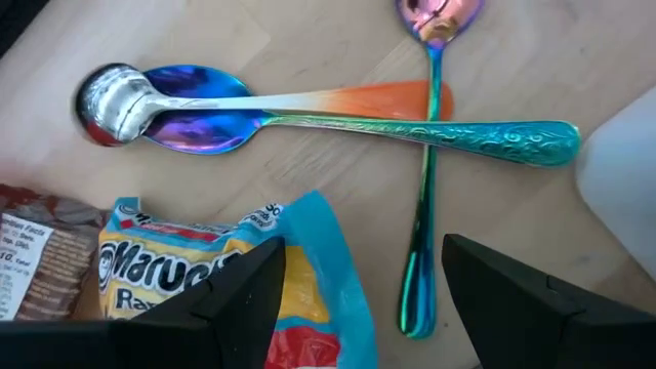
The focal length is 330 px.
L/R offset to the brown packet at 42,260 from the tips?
Left: 0.158 meters
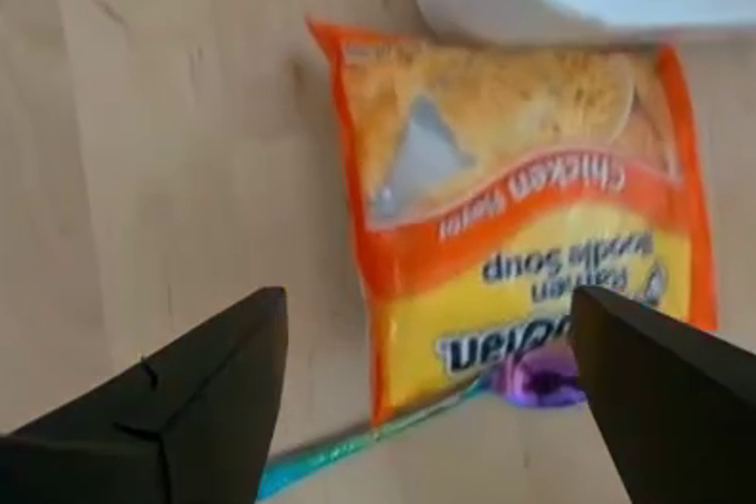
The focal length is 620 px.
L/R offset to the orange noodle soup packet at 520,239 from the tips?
Right: 0.038 meters
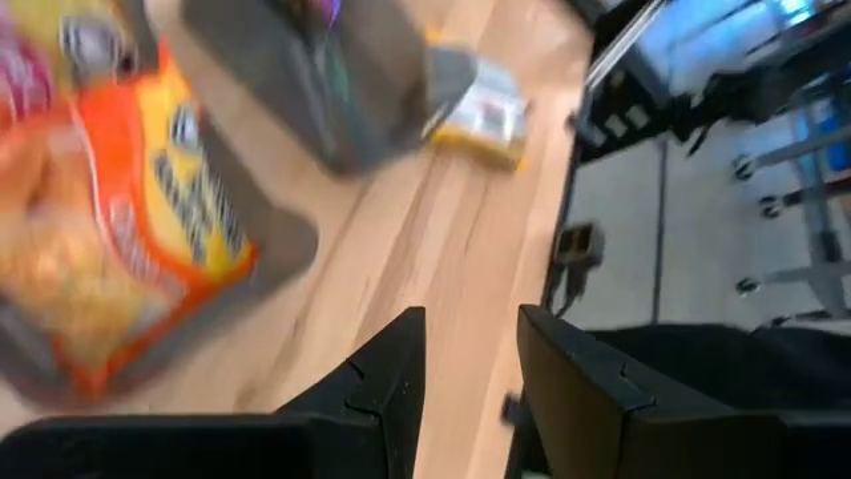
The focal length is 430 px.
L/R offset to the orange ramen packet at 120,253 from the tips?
Left: 0.140 meters
